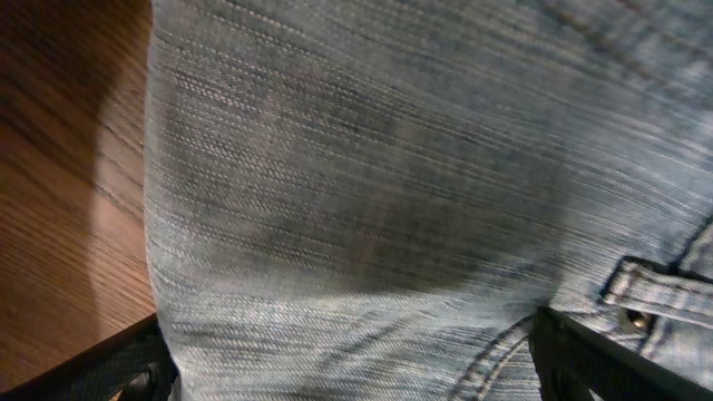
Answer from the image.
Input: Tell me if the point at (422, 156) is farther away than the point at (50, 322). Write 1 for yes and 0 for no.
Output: 0
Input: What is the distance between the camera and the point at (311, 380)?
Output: In camera coordinates, the point at (311, 380) has a depth of 8.7 centimetres.
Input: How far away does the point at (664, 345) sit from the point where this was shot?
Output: The depth of the point at (664, 345) is 8.8 centimetres.
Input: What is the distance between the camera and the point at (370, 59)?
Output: The camera is separated from the point at (370, 59) by 6.9 centimetres.
